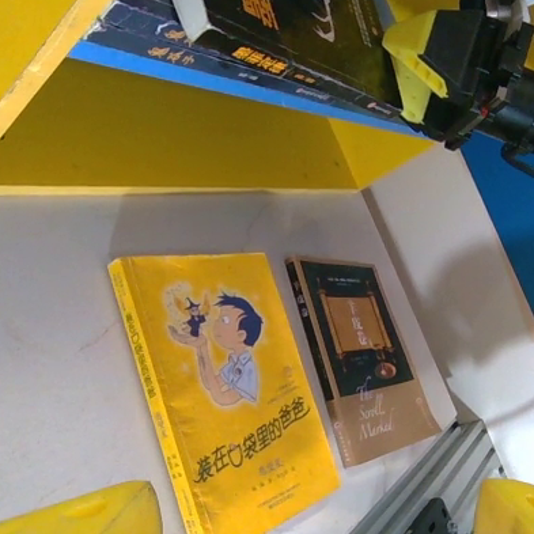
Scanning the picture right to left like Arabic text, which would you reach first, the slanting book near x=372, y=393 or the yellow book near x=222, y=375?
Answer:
The slanting book
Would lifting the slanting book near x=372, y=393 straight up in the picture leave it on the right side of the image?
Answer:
Yes
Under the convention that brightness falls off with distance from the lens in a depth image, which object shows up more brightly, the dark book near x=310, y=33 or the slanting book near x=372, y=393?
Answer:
The dark book
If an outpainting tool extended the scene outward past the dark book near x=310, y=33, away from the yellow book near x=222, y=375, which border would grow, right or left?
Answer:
Right
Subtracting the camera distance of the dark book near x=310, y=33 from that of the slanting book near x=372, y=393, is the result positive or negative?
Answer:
Positive
